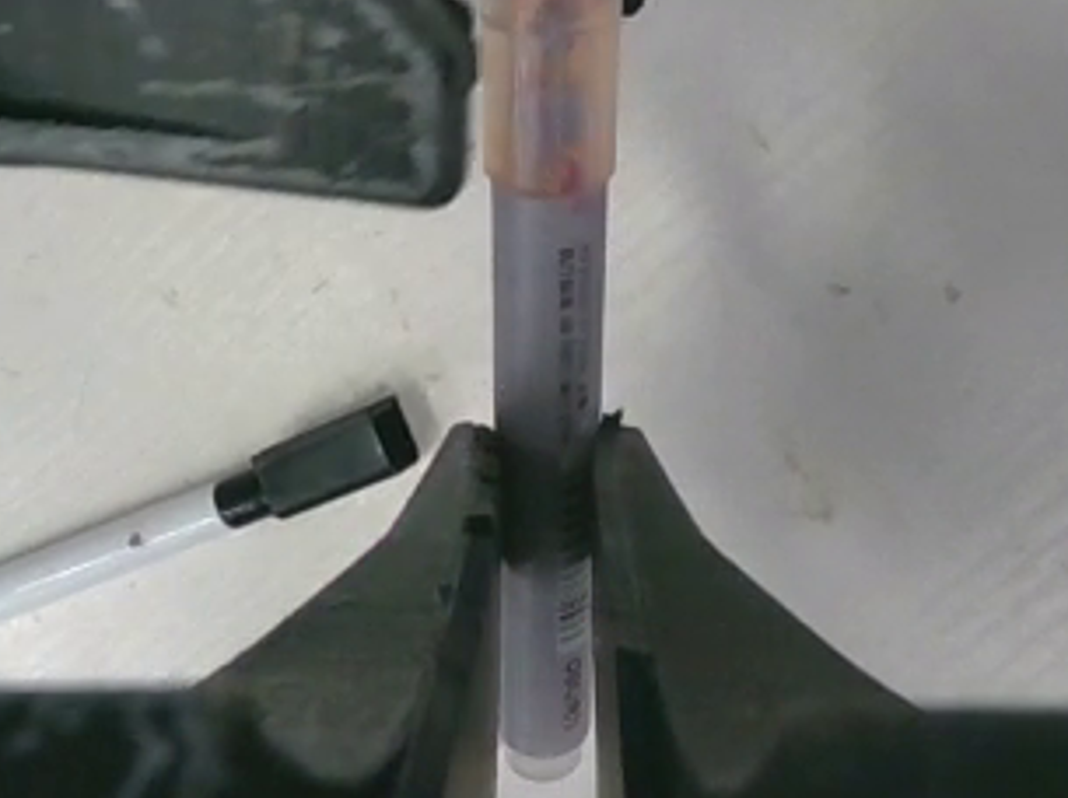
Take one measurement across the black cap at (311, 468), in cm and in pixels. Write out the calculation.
Real size ≈ 3.5 cm
Opposite edges: (222, 507), (409, 428)
Size in the image = √((409 - 222)² + (507 - 428)²) = 203 px
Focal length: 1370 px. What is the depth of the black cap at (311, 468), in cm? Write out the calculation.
Depth = focal length · real size / size in the image = 1370 · 3.5 / 203 = 23.6 cm
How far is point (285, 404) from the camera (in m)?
0.23
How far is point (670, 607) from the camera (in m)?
0.09
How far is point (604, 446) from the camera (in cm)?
13.7
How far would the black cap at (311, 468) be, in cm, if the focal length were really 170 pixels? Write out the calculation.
Depth = focal length · real size / size in the image = 170 · 3.5 / 203 = 2.9 cm
